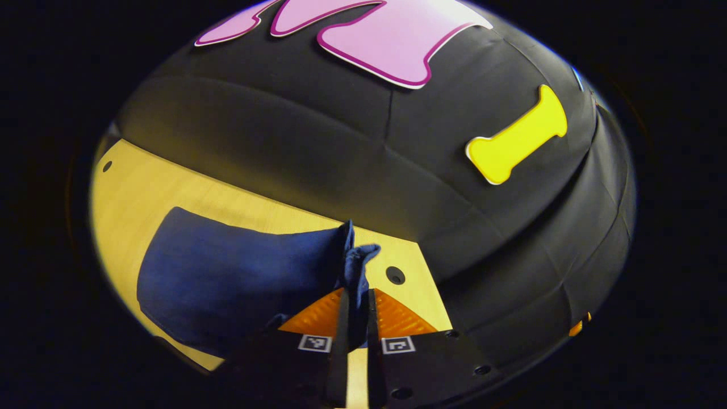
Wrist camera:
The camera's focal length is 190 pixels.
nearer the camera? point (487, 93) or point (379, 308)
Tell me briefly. That's point (379, 308).
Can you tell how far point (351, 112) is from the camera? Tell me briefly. The depth is 22.3 centimeters.
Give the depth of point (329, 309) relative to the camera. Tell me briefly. Depth: 9.4 centimeters.
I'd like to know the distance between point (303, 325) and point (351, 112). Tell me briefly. Estimated: 26.9 centimeters.
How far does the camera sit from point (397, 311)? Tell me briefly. Maybe 9.5 centimeters.
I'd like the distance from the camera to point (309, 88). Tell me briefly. 18.4 centimeters.
